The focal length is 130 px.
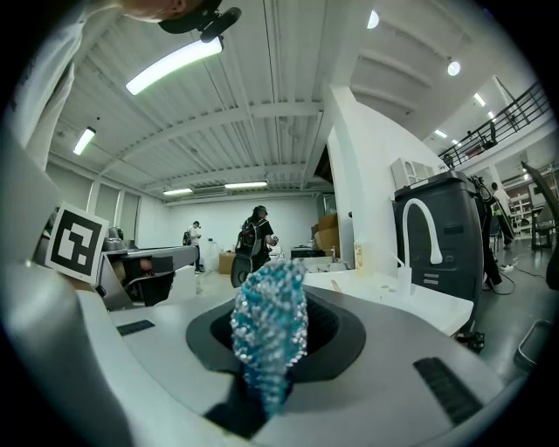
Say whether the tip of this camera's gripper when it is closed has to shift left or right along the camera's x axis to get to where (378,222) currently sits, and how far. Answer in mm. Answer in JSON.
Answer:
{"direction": "right", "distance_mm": 686}

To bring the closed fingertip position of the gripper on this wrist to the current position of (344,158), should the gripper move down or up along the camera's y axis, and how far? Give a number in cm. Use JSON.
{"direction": "up", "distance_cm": 59.2}

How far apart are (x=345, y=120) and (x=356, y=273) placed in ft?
3.987

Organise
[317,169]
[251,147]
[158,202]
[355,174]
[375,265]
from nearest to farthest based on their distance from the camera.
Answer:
[375,265], [355,174], [251,147], [317,169], [158,202]

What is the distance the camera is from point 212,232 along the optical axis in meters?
4.012

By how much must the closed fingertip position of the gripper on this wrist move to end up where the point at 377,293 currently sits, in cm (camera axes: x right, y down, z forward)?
(43.7, 27.2, 34.5)

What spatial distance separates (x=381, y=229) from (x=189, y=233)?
176.70 inches

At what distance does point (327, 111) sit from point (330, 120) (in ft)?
0.625

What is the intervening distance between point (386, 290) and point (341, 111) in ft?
4.587

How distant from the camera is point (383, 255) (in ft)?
2.427

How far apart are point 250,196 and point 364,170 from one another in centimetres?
358.1

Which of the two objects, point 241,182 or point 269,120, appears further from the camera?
point 241,182

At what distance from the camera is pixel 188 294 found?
1712mm

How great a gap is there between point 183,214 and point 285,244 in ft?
12.200

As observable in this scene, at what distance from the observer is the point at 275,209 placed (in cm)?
409.1

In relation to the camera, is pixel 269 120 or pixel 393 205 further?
pixel 269 120

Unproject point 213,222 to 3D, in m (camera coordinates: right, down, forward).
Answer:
(-2.159, 0.082, 4.055)

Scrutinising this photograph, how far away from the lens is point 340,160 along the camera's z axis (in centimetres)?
181.5

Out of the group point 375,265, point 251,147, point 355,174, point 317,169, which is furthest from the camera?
point 317,169

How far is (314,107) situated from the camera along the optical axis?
1493 millimetres

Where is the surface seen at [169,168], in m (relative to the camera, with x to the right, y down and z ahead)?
(-2.976, -1.395, 2.801)

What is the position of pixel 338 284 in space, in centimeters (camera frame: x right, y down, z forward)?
(31.2, 34.1, 62.1)

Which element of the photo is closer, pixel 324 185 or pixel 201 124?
pixel 201 124

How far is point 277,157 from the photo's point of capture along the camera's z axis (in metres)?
2.917

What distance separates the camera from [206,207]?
4121 mm

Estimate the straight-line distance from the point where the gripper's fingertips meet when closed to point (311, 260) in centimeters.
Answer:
133.9

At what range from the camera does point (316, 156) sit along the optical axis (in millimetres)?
2477
